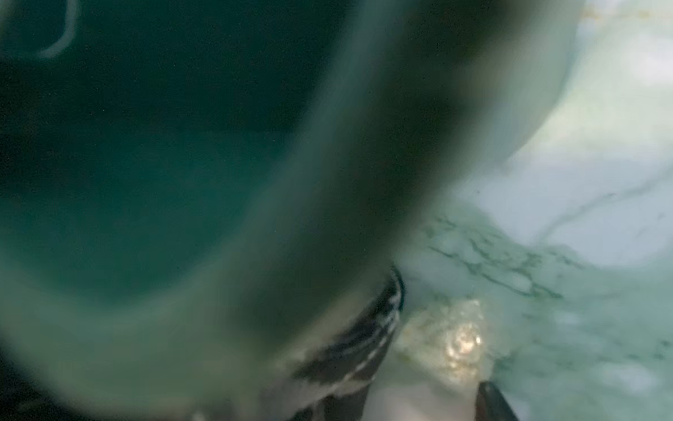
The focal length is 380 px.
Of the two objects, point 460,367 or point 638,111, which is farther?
point 460,367

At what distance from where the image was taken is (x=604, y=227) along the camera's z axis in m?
0.075

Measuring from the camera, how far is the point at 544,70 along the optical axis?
0.255 ft

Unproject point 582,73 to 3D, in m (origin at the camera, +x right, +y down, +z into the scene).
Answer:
(0.054, -0.028, 0.074)

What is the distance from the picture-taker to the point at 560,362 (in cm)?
8.4

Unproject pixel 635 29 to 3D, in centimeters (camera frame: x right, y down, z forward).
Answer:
(6.1, -3.5, 6.7)

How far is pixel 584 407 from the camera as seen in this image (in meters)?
0.082

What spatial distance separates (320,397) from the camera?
90 millimetres

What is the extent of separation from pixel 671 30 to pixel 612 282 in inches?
1.97

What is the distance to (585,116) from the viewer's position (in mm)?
74

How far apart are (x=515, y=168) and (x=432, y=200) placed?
0.022 meters

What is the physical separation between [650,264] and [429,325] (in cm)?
5.4

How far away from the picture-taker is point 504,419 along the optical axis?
75mm

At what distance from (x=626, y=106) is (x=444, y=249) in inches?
2.03

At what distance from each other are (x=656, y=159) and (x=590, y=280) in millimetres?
28

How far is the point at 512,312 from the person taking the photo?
0.089 meters

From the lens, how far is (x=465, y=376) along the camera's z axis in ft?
0.323

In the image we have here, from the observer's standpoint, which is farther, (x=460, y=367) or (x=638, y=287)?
(x=460, y=367)

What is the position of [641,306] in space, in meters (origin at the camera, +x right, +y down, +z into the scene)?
(0.065, 0.019, 0.073)

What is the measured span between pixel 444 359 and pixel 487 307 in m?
0.019
